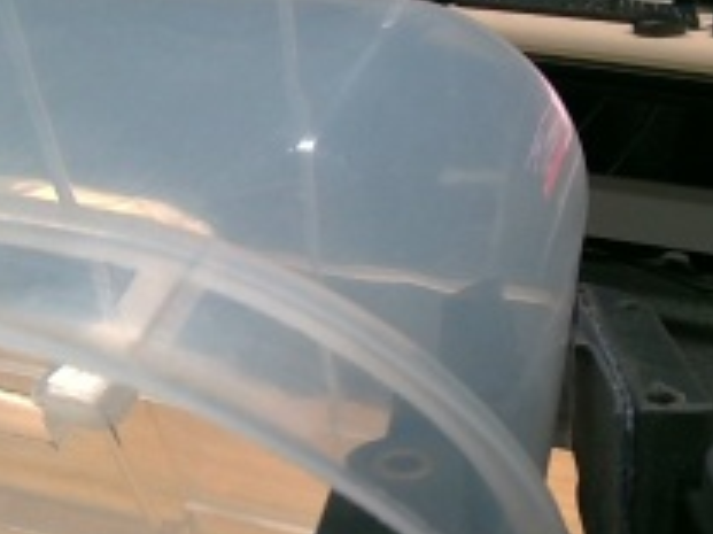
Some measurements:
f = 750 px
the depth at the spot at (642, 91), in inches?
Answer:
39.1 inches
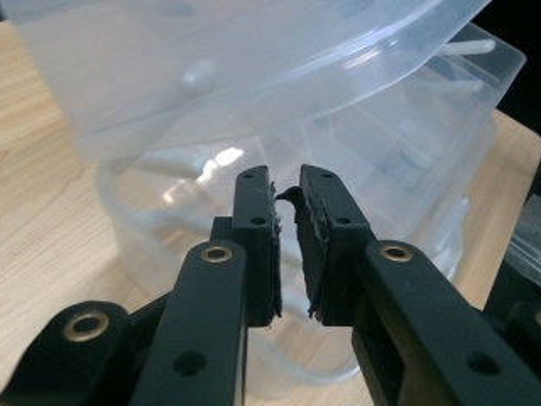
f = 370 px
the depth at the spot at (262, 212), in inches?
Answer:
3.6 inches
